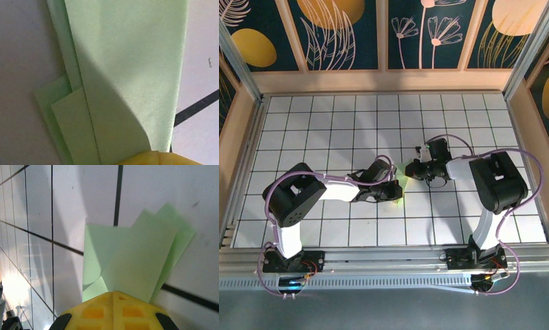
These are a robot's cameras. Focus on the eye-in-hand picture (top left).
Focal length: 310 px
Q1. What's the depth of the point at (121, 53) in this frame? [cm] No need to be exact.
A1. 8 centimetres.

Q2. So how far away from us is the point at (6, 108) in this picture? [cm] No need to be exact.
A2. 7 centimetres.

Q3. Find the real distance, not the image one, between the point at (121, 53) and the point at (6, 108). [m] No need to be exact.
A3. 0.03 metres.

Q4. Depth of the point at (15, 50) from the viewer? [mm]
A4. 68 millimetres.

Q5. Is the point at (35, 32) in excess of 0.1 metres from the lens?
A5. No.

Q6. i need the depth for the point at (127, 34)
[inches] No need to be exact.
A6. 3 inches.

